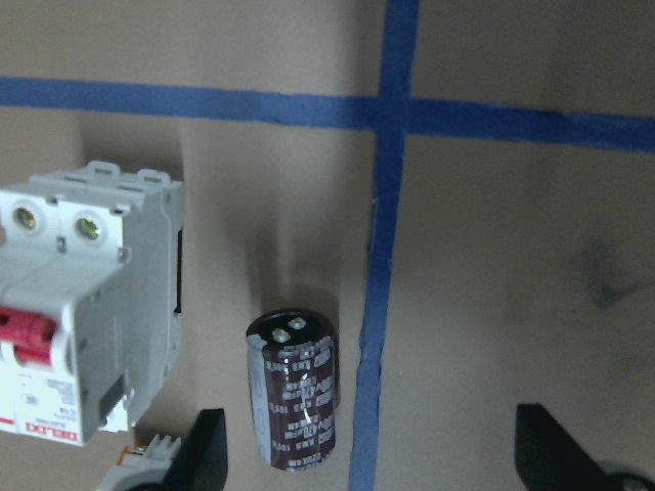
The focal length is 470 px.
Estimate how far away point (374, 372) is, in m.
0.187
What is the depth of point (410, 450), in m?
0.198
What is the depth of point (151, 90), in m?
0.158
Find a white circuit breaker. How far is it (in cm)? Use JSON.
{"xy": [83, 327], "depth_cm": 11.8}
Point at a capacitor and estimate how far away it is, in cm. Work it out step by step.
Position in the image: (294, 389)
Endpoints: (290, 309), (298, 470)
Span in the image = √((298 - 290)² + (470 - 309)²) = 161 px
Real span ≈ 5.7 cm
Depth = focal length · real span / span in the image = 470 · 5.7 / 161 = 16.6 cm
